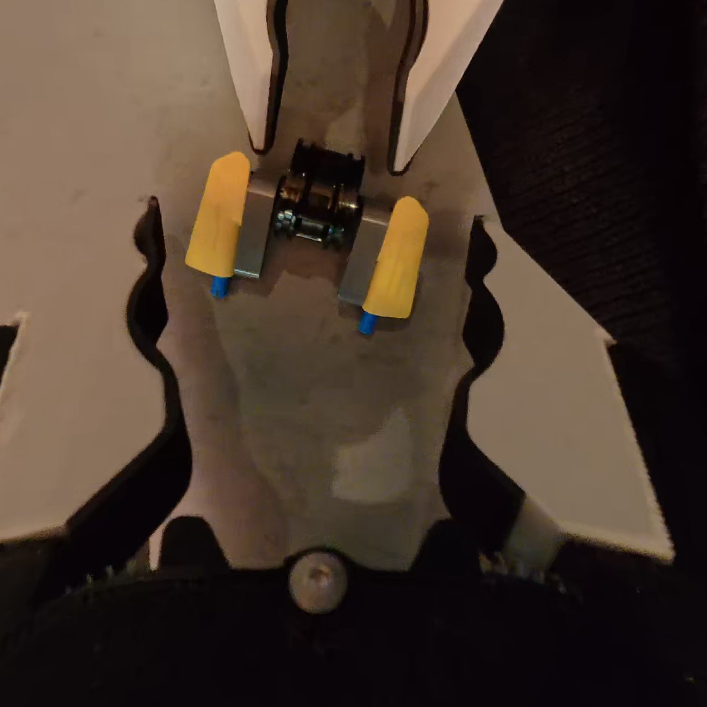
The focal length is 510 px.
Depth of the spot at (x=552, y=487) from the viewer, in inches? A rough figure will do. Digits only. 3
Which is further off, the spot at (x=77, y=68) or the spot at (x=540, y=367)? spot at (x=77, y=68)
Say the depth of the spot at (x=33, y=95). I need it in inches. A rough figure will do. Digits only. 6
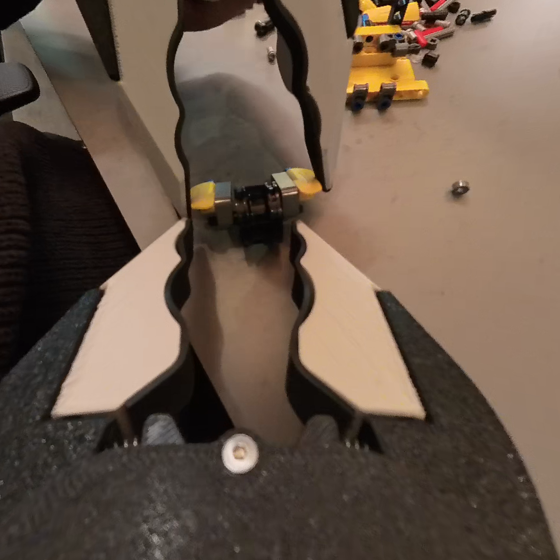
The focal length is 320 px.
Depth of the spot at (x=467, y=183) from the viewer, in inches? A rough figure will do. Digits only. 7
Which is further off, the spot at (x=175, y=2) or the spot at (x=503, y=400)? spot at (x=503, y=400)
Say the depth of the spot at (x=18, y=78). I need it in inches. A rough figure will do. Digits only. 13
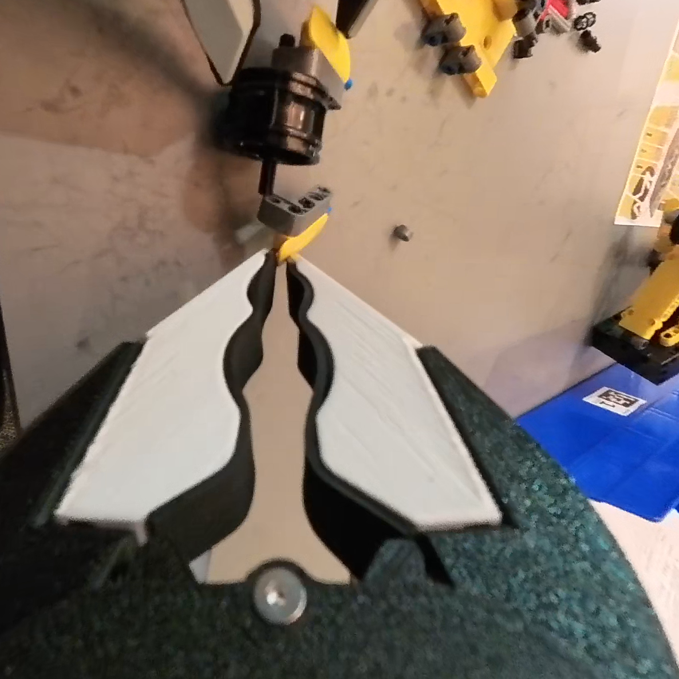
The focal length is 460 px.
Depth of the spot at (x=450, y=47) from the viewer, in inches? A rough figure will do. Digits only. 7
Which is further off, the spot at (x=417, y=112) or the spot at (x=184, y=574)? spot at (x=417, y=112)
Say the depth of the spot at (x=145, y=182). I need it in inches. A rough figure will do. Digits only. 5
